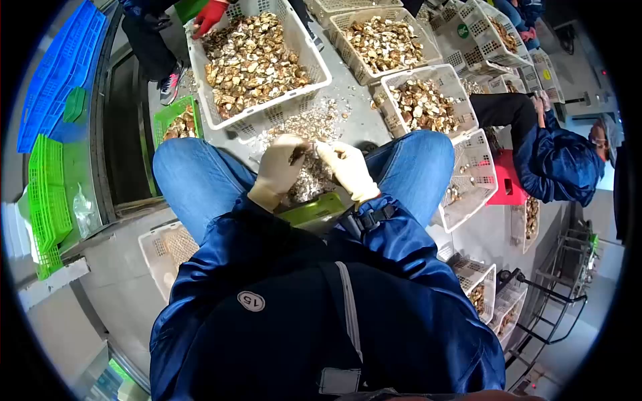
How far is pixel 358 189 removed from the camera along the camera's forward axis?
37.0 centimetres

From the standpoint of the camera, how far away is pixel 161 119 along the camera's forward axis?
64.5 cm

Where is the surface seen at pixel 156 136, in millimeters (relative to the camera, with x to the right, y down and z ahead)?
(-659, -237, 640)

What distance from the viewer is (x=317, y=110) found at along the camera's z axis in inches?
31.51

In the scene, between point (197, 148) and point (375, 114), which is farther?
point (375, 114)

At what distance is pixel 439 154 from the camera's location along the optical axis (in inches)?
14.12

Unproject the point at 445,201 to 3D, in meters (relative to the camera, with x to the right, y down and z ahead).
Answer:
(0.669, 0.040, 0.903)

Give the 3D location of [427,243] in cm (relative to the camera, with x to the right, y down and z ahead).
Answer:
(21.2, 9.5, 34.1)

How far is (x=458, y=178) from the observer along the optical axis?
898 mm

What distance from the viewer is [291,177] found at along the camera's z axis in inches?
14.90

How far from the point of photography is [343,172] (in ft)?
1.253

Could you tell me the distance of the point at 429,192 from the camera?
373 mm

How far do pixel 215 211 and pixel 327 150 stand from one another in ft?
0.809

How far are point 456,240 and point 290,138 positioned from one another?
1.164m

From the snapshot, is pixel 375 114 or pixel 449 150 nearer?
pixel 449 150

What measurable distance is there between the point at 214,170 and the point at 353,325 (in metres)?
0.362

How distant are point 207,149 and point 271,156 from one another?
160 mm

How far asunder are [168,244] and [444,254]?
4.614 ft

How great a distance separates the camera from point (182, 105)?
0.690m

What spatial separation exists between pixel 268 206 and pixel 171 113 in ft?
2.351
